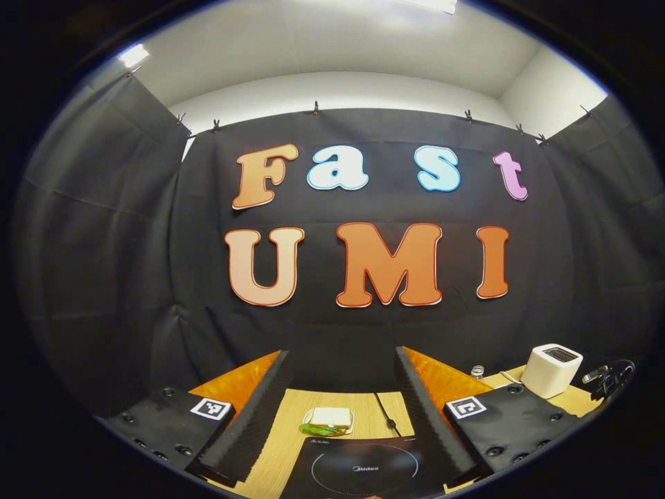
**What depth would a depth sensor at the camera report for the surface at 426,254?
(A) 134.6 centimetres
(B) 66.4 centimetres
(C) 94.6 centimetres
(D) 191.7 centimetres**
B

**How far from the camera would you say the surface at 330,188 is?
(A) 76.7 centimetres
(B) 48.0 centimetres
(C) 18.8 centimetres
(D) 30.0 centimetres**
A

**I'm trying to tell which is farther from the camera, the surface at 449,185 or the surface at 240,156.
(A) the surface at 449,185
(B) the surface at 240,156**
B

